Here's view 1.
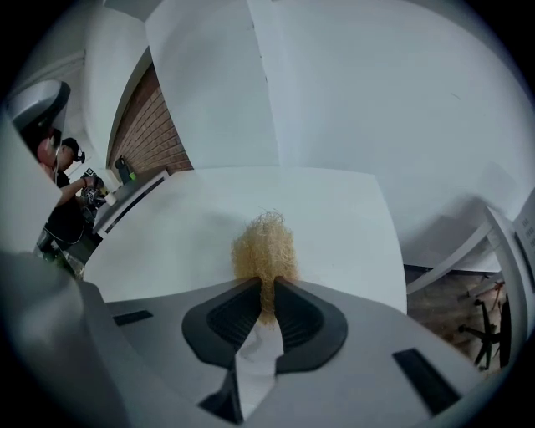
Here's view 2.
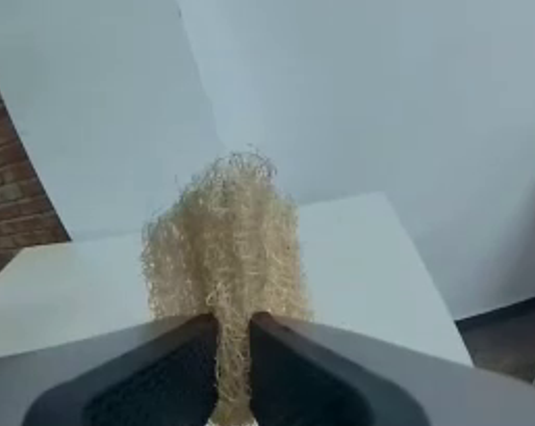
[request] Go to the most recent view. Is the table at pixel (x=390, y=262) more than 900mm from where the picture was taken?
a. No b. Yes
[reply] a.
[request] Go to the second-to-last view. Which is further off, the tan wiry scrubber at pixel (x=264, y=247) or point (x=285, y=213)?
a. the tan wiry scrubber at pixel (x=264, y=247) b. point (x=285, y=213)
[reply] b.
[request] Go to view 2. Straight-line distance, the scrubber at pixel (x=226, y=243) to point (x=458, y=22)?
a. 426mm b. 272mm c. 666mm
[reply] c.
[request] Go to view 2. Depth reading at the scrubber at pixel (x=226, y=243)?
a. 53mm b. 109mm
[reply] b.
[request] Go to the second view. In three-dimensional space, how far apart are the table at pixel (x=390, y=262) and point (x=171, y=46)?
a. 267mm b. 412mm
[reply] b.
